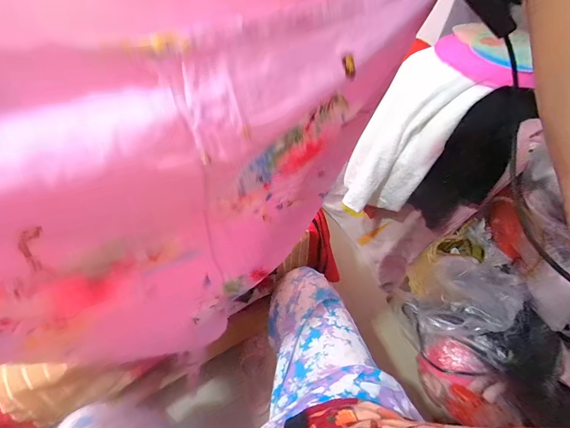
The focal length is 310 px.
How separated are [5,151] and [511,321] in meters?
0.86

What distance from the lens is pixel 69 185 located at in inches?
6.70

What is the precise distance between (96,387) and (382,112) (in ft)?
2.74

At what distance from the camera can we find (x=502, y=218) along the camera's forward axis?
27.58 inches

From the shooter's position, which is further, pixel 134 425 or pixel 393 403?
pixel 393 403

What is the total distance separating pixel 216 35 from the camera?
188 millimetres

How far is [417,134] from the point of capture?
27.48 inches

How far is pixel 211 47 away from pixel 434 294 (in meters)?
0.76

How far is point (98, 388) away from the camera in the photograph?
57.1cm

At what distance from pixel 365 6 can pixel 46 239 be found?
11.03 inches

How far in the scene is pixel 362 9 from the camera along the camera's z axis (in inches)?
9.29

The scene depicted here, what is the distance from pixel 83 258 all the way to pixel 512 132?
2.132 ft

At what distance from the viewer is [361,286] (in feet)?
4.57

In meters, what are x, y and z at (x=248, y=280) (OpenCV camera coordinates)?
(-0.059, 0.107, 0.500)

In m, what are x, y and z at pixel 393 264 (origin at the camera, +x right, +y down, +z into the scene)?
(0.390, 0.182, 1.110)

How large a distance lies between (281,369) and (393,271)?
0.69 meters

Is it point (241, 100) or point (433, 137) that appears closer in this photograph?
point (241, 100)

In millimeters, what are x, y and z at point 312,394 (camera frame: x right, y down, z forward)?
(46, 297, 509)

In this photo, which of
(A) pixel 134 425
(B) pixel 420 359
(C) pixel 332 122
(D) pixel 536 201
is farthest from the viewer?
(B) pixel 420 359

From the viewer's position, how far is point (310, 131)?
0.31m

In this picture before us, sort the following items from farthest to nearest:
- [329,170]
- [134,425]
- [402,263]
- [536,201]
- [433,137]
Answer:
[402,263], [433,137], [536,201], [134,425], [329,170]

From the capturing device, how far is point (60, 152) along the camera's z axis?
0.529 feet
